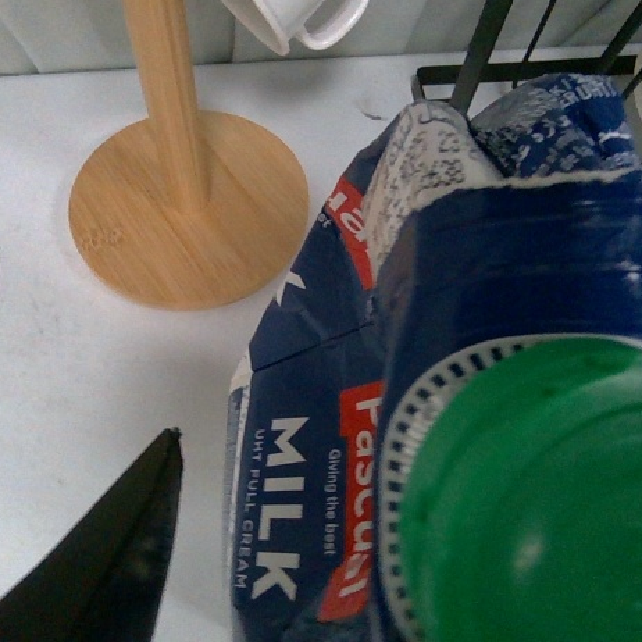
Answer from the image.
Teleop check — nudging the hand 0.28 m forward, would it still be short of the small white mug at <275, 6>?
no

fingertips to the wooden mug tree under 0.3 m?
yes

If I want the fingers aimed exactly at the small white mug at <275, 6>, how do I shift them without going forward? (in m) Roughly is fine.
left 0.00; up 0.07

